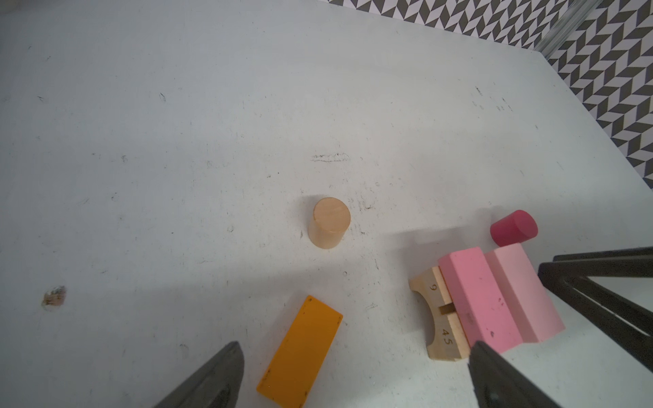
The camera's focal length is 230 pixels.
To avoid the tan arch, does the gripper go right or left? Left
I need the tan arch at the tan cylinder. Do I move it left or right in the picture? Left
If someone slid the tan cylinder over to the orange bar, would it travel up or down in the frame? Down
With the orange bar held fixed, is a leftward move what the gripper needs to line up with it? Yep
Moving the tan cylinder toward the tan arch: up or down, as seen in the picture? Down
